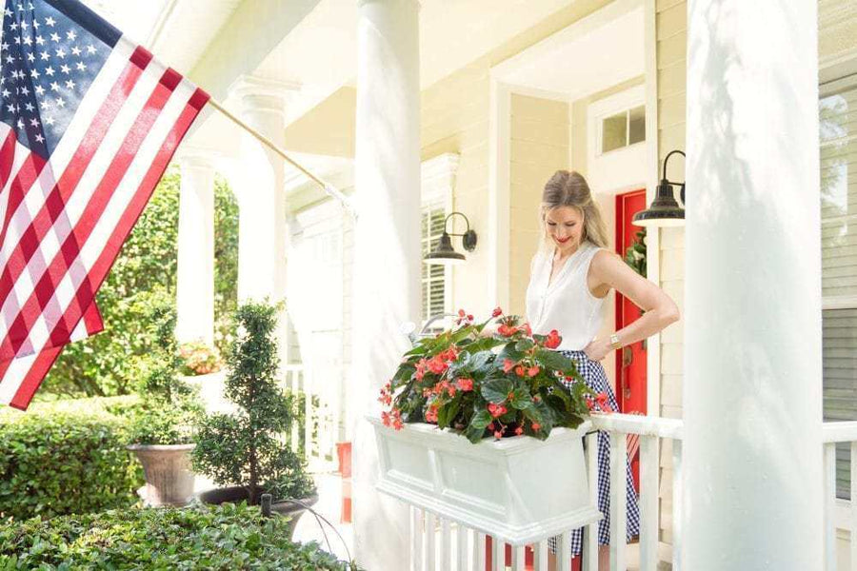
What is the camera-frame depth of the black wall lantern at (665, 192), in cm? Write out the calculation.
Edge pixels: (672, 150), (672, 226)
Actual size parallel to the image plane ≈ 38.3 cm
Apparent size = 226 - 150 = 76 px
Focal length ≈ 820 px
Depth = focal length * actual size / apparent size = 820 * 38.3 / 76 = 413.2 cm
